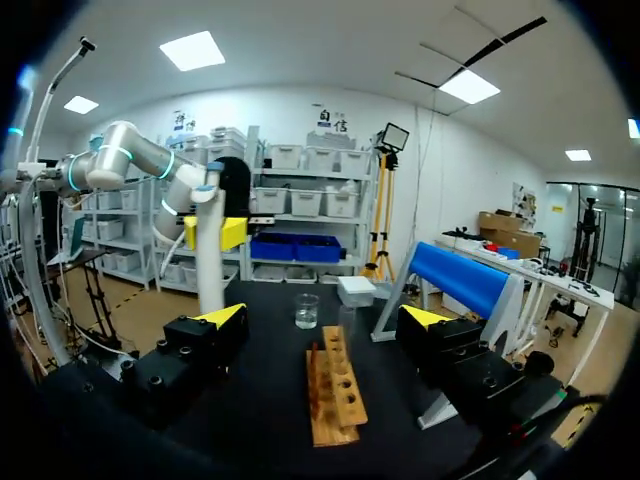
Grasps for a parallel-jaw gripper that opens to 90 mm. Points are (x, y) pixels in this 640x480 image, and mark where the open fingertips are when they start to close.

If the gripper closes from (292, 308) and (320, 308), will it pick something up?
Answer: Yes

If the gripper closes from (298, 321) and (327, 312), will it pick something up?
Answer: No

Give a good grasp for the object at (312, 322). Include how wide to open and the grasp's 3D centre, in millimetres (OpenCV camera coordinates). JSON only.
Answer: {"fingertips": [[291, 307], [321, 308]], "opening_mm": 83, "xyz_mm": [-48, 203, 551]}

